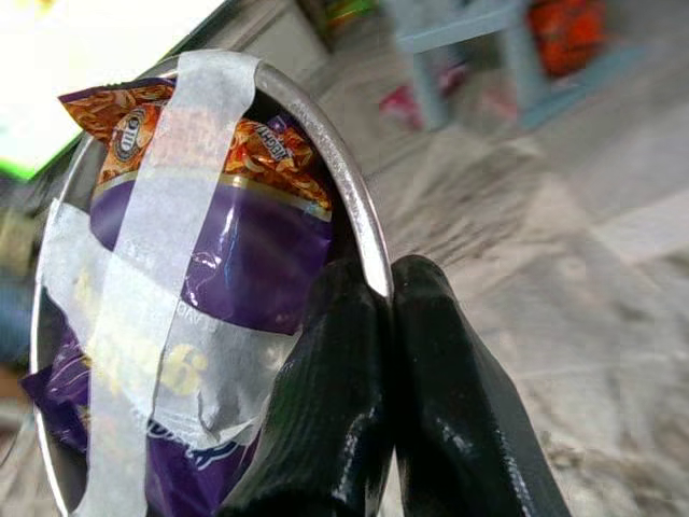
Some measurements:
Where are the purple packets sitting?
In the metal bowl
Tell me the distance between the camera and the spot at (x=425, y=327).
Around 66 millimetres.
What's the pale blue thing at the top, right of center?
It's a light blue piece of furniture with legs, probably a small stool or chair.
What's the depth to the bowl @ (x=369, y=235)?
Around 92 millimetres.
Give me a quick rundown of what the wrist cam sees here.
The black gripper fingers are at the rim of a metal bowl holding shiny purple and orange snack packets, with strips of whitish tape across the top. Behind it is a blurry grey, stone-patterned floor with a light blue piece of furniture and some red and pink items near the top. A bright, washed-out surface fills the top left corner.
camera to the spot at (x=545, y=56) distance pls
Around 993 millimetres.
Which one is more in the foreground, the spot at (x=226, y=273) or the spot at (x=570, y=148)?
The spot at (x=226, y=273).
